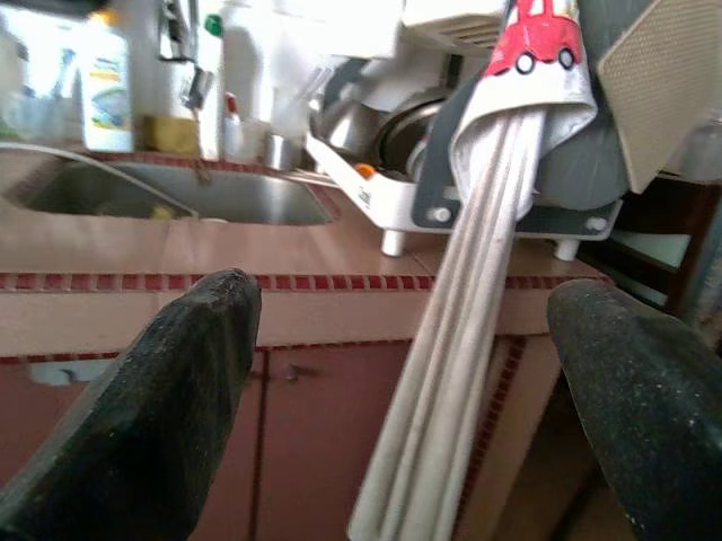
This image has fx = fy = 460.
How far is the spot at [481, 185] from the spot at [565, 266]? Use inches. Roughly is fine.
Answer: 9in
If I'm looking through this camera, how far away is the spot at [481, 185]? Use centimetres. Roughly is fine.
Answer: 45cm
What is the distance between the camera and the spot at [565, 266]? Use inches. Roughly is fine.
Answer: 24in
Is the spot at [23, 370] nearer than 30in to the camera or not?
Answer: Yes
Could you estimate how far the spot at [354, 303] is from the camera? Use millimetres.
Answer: 473mm
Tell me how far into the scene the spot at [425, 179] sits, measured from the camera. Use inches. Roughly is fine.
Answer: 19in
